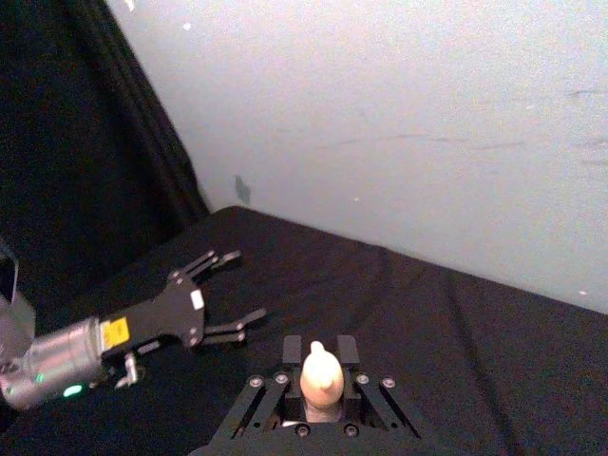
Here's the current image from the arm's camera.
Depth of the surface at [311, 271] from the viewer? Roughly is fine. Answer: 57 cm
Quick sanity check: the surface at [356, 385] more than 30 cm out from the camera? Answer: No
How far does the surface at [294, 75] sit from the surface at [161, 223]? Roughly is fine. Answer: 62 cm
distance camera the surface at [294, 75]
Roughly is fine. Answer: 50 cm
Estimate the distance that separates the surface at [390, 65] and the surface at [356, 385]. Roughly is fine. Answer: 35 cm
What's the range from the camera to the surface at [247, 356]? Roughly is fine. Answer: 46 cm
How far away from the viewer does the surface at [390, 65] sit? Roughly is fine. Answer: 39 cm
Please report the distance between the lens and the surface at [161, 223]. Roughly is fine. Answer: 98 cm
